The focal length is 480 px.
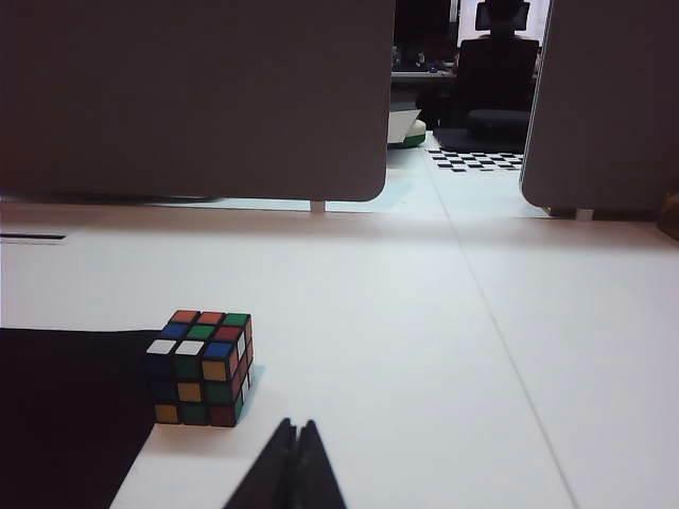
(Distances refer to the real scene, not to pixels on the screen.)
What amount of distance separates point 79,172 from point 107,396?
486 millimetres

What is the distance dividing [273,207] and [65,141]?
312 mm

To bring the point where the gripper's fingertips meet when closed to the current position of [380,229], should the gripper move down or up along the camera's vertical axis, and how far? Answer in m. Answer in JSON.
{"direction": "up", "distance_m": 0.071}

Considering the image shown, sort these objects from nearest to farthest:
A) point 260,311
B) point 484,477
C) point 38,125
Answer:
point 484,477 → point 260,311 → point 38,125

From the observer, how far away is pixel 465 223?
2.350 feet

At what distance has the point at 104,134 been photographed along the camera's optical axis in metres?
0.70

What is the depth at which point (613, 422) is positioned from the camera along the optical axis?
1.136 ft

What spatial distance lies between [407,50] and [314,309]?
3.62 meters

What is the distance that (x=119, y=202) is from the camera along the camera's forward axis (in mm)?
773

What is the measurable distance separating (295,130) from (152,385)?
447mm

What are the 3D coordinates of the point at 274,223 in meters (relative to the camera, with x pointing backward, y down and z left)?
(-0.701, -0.043, 0.104)

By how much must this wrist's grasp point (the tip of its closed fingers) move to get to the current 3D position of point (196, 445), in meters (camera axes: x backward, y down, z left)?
(-0.224, 0.090, 0.089)

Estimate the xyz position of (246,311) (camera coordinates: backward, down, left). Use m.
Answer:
(-0.476, 0.057, 0.098)

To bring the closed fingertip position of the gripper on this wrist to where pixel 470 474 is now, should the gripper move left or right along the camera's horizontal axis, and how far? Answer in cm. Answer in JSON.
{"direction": "right", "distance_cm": 8.7}

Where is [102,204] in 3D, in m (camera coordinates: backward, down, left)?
(-0.760, -0.077, 0.381)

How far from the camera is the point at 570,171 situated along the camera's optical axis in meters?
0.70

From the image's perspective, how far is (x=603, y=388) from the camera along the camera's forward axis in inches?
14.98

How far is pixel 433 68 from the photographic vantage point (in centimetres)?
372.7

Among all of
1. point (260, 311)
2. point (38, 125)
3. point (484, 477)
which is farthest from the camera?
point (38, 125)

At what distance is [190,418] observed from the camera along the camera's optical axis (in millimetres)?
334

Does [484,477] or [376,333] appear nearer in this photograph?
[484,477]

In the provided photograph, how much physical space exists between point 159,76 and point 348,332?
456 millimetres

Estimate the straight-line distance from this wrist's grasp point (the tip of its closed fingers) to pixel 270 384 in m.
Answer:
0.29

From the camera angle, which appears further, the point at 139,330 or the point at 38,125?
the point at 38,125

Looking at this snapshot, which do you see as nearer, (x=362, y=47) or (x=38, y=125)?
(x=362, y=47)

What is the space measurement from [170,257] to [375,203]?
0.34m

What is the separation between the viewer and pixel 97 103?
67.7 cm
